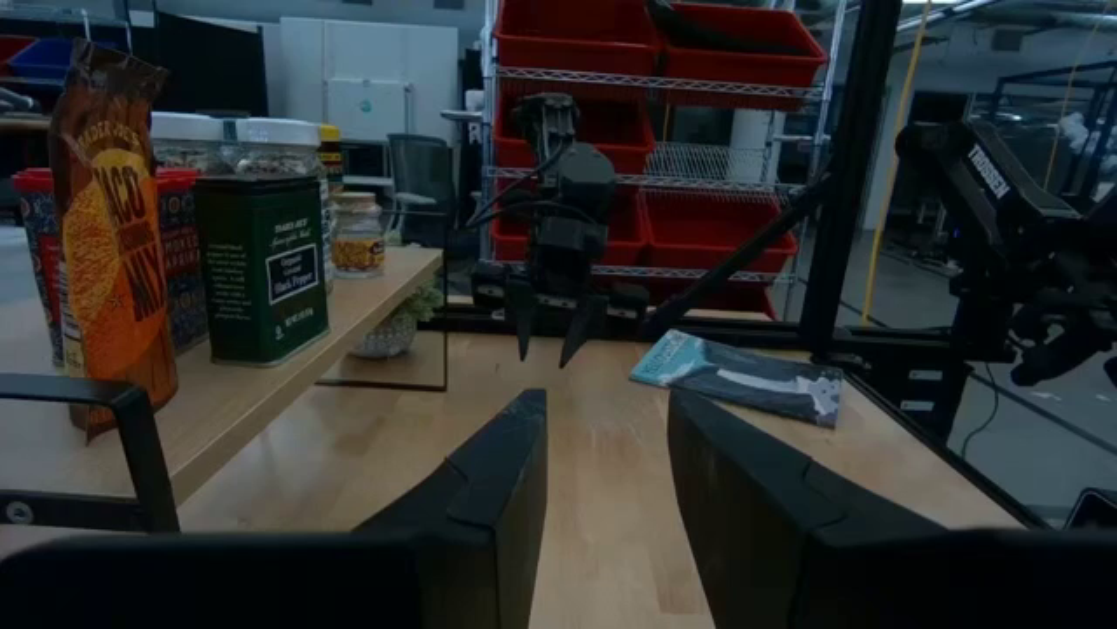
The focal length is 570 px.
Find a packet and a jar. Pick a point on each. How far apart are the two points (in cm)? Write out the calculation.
Packet: at (117, 348), depth ≈ 18.9 cm
Jar: at (358, 238), depth ≈ 40.4 cm
Difference in the image plane ≈ 6.8 cm
Depth difference = 40.4 - 18.9 = 21.5 cm
Distance = √(difference in the image plane² + depth difference²) = √(6.8² + 21.5²) = 22.5 cm
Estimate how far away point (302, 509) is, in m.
0.38
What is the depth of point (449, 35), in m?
4.46
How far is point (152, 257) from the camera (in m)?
0.20
